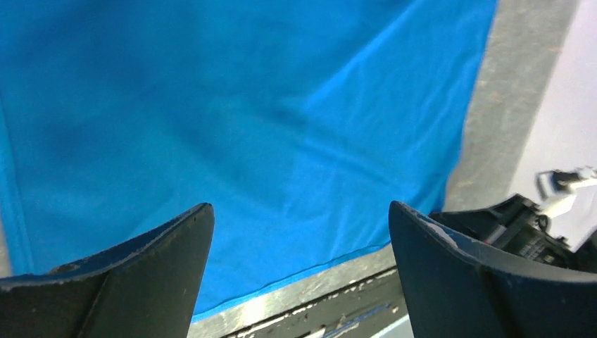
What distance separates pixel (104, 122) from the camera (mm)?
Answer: Roughly 166 mm
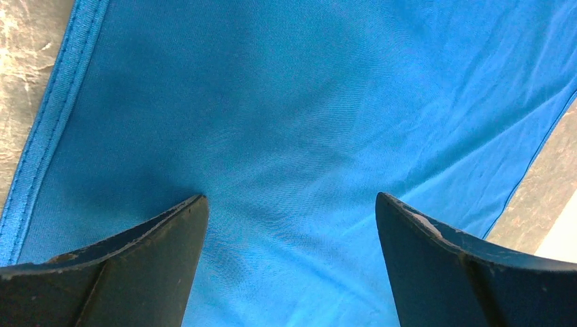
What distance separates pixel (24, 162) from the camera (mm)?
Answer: Roughly 107 mm
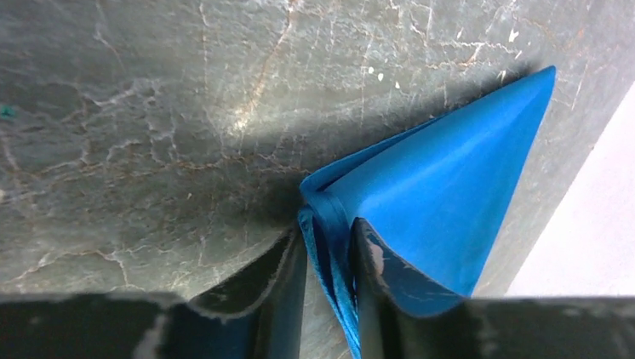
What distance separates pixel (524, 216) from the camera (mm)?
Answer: Roughly 493 mm
